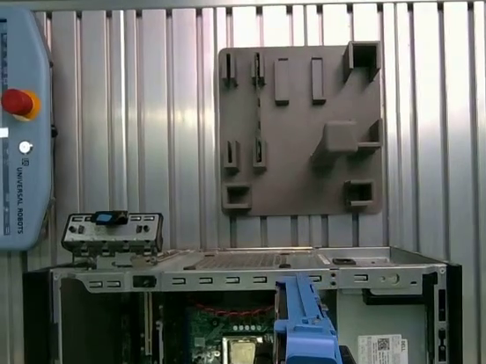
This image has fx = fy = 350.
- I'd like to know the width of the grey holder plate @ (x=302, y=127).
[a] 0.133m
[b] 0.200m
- b
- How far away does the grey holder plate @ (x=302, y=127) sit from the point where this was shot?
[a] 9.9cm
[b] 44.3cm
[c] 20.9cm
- b
